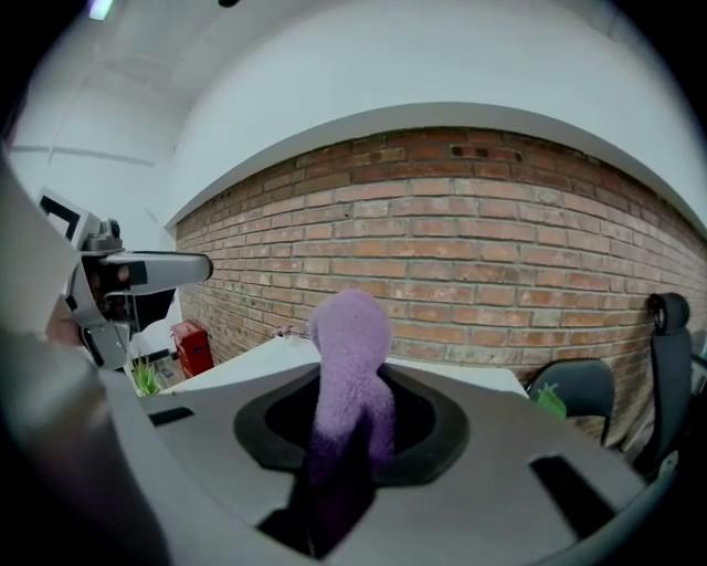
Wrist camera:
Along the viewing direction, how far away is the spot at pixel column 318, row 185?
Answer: I'd say 52.3 centimeters.
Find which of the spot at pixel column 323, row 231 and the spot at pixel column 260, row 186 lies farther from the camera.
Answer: My answer is the spot at pixel column 260, row 186.
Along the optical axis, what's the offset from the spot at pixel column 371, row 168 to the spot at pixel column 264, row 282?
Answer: It's 20.5 centimeters deeper.
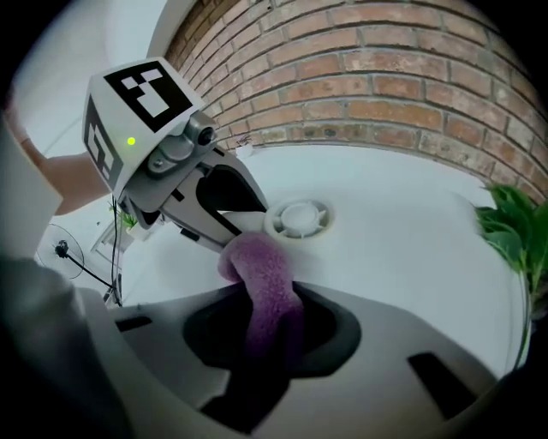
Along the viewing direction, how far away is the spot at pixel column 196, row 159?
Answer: I'd say 10.3 centimeters.
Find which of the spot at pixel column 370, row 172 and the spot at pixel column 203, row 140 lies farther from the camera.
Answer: My answer is the spot at pixel column 370, row 172.
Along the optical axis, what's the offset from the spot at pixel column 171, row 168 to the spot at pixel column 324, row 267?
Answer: It's 3.5 centimeters deeper.
